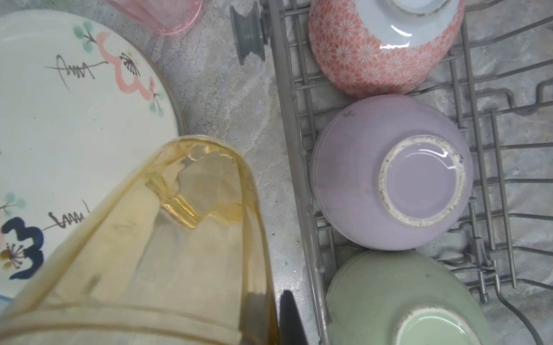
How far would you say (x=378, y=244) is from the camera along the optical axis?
0.168 meters

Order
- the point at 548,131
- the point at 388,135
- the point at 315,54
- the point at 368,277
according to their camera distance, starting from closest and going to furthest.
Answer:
1. the point at 388,135
2. the point at 368,277
3. the point at 315,54
4. the point at 548,131

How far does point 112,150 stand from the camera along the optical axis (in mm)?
187

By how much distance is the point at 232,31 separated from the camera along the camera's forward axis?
0.691 ft

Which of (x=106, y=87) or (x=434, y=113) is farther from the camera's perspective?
(x=106, y=87)

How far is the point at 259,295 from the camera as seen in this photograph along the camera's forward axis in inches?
4.03

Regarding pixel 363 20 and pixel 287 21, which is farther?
pixel 287 21

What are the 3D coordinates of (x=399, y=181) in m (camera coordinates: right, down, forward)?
(0.073, 0.005, 0.146)

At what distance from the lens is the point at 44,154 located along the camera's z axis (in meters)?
0.187

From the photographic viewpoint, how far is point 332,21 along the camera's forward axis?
0.170m

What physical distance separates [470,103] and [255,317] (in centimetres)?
24.2

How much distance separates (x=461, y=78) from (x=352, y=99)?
0.099 metres

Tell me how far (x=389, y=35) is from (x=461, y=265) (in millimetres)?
204

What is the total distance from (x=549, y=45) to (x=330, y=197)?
0.239m

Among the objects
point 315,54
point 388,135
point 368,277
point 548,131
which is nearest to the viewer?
point 388,135

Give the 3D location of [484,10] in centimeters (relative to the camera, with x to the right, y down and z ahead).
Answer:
(18.2, -13.3, 21.4)

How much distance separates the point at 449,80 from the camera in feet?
0.715

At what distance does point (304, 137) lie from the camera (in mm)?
219

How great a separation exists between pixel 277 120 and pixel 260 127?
0.016 meters

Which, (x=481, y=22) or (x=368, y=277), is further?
(x=481, y=22)

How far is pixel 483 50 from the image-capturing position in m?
0.217

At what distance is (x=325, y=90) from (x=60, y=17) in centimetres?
21.0

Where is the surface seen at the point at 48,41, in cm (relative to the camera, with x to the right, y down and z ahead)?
(-17.2, -9.3, 17.6)
